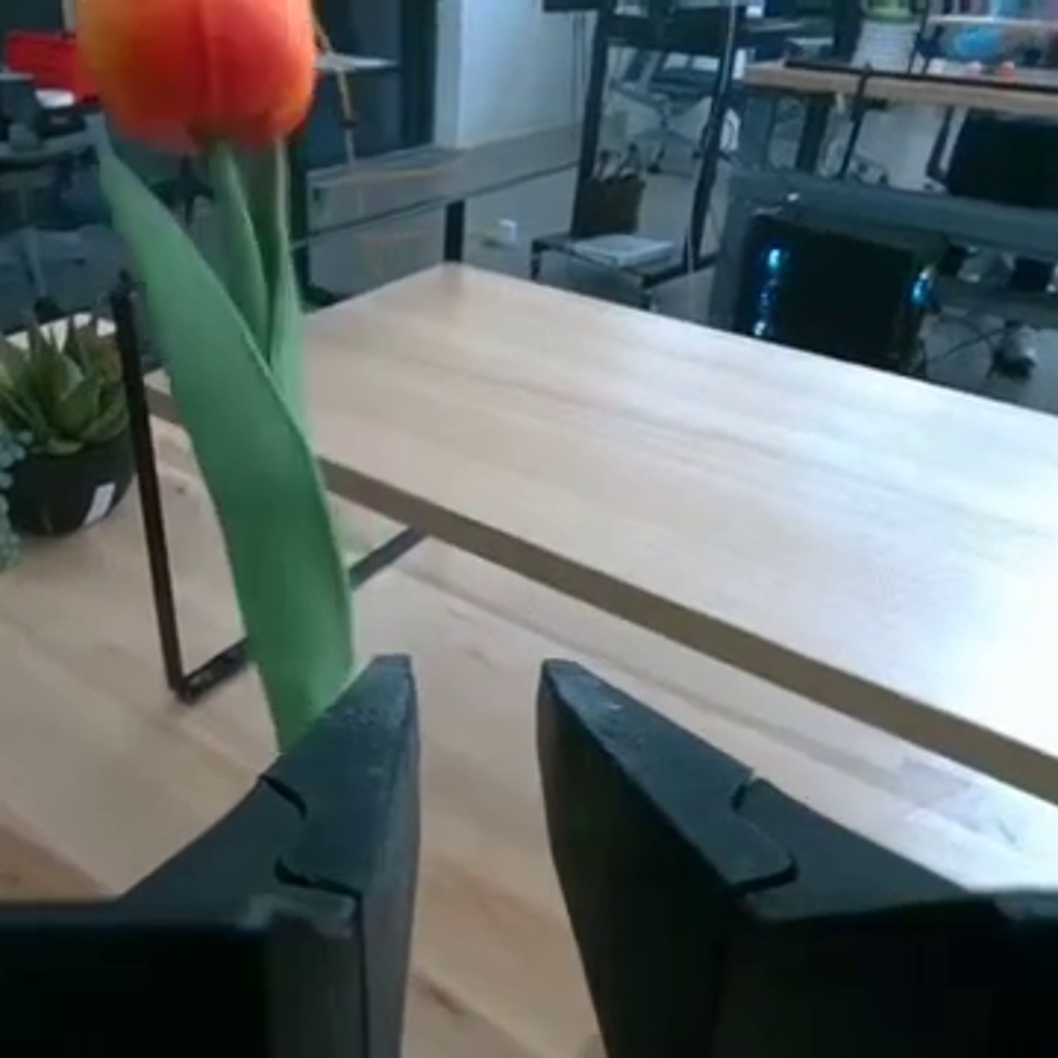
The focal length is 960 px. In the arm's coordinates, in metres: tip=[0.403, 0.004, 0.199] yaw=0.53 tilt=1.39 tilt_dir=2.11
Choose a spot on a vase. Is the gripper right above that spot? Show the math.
Vase: pixel (66, 495)
Spot straight below the gripper: (486, 1038)
Error right in the picture ≈ -0.196 m
Error up in the picture ≈ 0.357 m
Picture right, in the arm's axes = (cos(yaw), sin(yaw)) = (cos(0.53), sin(0.53)) = (0.863, 0.506)
Picture up, in the arm's axes = (-sin(yaw), cos(yaw)) = (-0.506, 0.863)
Move = error right × picture right + error up × picture up = -0.196 × (0.863, 0.506) + 0.357 × (-0.506, 0.863) = (-0.350, 0.209) m
New position = tip + move = (0.403, 0.004) + (-0.350, 0.209) = (0.053, 0.213) m
Distance to move = √((-0.350)² + 0.209²) = 0.408 m
Lined up (within 0.02 m)? 0.408 ≥ 0.02, so no
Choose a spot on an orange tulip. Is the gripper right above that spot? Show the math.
Orange tulip: pixel (201, 63)
Spot straight below the gripper: (486, 1038)
Error right in the picture ≈ -0.035 m
Error up in the picture ≈ 0.047 m
Picture right, in the arm's axes = (cos(yaw), sin(yaw)) = (cos(0.53), sin(0.53)) = (0.863, 0.506)
Picture up, in the arm's axes = (-sin(yaw), cos(yaw)) = (-0.506, 0.863)
Move = error right × picture right + error up × picture up = -0.035 × (0.863, 0.506) + 0.047 × (-0.506, 0.863) = (-0.054, 0.023) m
New position = tip + move = (0.403, 0.004) + (-0.054, 0.023) = (0.349, 0.027) m
Distance to move = √((-0.054)² + 0.023²) = 0.059 m
Lined up (within 0.02 m)? 0.059 ≥ 0.02, so no
